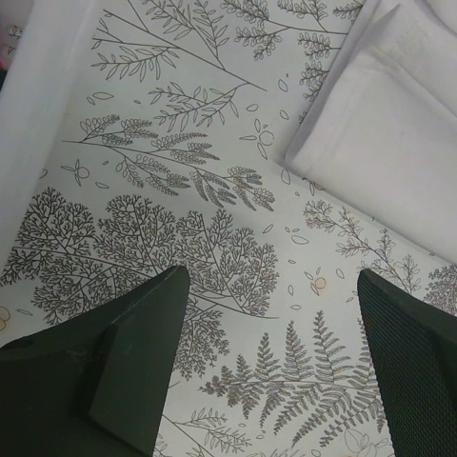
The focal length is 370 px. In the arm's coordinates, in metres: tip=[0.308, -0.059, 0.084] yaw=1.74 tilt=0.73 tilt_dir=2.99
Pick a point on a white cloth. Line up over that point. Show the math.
White cloth: at (438, 140)
Spot straight below the gripper: (239, 240)
Offset right in the picture ≈ 0.125 m
Offset up in the picture ≈ 0.057 m
Picture right, in the arm's axes = (cos(yaw), sin(yaw)) = (cos(1.74), sin(1.74)) = (-0.168, 0.986)
Picture up, in the arm's axes = (-sin(yaw), cos(yaw)) = (-0.986, -0.168)
Move = offset right × picture right + offset up × picture up = 0.125 × (-0.168, 0.986) + 0.057 × (-0.986, -0.168) = (-0.077, 0.114) m
New position = tip + move = (0.308, -0.059) + (-0.077, 0.114) = (0.231, 0.055) m
Length of the move = √((-0.077)² + 0.114²) = 0.138 m
Lined up before moving (within 0.02 m)? 0.138 ≥ 0.02, so no
